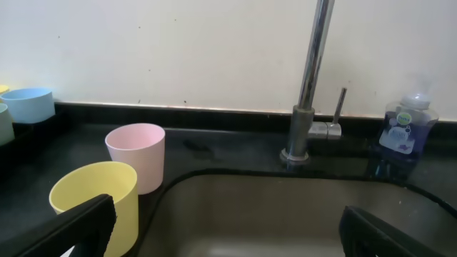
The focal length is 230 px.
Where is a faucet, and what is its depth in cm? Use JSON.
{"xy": [307, 128], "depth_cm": 40.3}
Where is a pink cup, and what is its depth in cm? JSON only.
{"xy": [136, 141], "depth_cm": 35.0}
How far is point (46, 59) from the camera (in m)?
0.478
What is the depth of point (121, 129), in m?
0.337
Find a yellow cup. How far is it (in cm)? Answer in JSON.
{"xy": [107, 177], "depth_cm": 26.8}
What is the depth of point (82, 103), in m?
0.509
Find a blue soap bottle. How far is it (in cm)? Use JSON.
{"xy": [410, 118], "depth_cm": 43.2}
